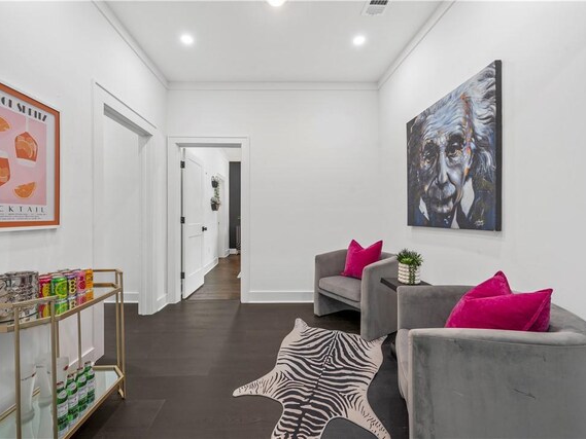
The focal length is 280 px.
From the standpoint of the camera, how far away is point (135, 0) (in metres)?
2.15

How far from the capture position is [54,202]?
1.64 metres

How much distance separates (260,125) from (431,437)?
337 cm

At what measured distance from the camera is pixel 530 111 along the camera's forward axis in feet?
5.13

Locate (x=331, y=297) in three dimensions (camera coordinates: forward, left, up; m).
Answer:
(3.05, -0.41, -0.86)

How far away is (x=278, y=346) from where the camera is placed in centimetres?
239

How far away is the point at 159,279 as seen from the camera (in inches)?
127

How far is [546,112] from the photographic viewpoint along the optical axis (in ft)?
4.84

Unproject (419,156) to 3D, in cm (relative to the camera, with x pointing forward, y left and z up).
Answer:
(262, -116, 58)

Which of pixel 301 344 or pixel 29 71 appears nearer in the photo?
pixel 29 71

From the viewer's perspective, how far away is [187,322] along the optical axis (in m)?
2.89

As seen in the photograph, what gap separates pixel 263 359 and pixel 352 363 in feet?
2.29

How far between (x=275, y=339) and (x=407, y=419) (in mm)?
1230

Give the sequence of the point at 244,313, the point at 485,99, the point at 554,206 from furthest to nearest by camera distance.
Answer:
the point at 244,313 > the point at 485,99 > the point at 554,206

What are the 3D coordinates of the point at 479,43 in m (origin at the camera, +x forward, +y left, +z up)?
(1.95, -1.26, 1.20)

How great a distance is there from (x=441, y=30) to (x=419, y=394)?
2.69m

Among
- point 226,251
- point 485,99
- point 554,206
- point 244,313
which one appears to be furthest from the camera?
point 226,251

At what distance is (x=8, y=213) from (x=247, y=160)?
247cm

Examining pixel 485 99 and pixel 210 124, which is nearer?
pixel 485 99

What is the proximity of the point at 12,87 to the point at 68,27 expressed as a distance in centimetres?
73

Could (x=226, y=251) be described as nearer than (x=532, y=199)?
No

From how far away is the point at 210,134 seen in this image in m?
3.52

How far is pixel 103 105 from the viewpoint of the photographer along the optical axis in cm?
217
